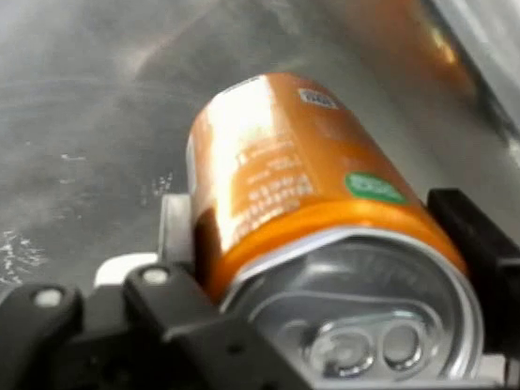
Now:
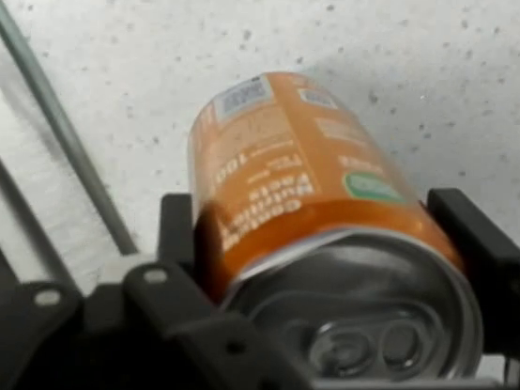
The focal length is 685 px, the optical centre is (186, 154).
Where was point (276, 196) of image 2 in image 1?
moved
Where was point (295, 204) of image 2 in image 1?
moved
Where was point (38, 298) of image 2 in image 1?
on the gripper
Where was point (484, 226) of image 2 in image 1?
on the gripper
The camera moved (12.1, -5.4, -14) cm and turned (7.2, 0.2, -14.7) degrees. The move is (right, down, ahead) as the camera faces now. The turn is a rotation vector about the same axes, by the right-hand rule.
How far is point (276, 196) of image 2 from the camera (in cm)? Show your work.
In image 1: it moved, so can't triangulate
Depth ≈ 13.9 cm
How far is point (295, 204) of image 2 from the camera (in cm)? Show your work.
In image 1: it moved, so can't triangulate
Depth ≈ 13.4 cm
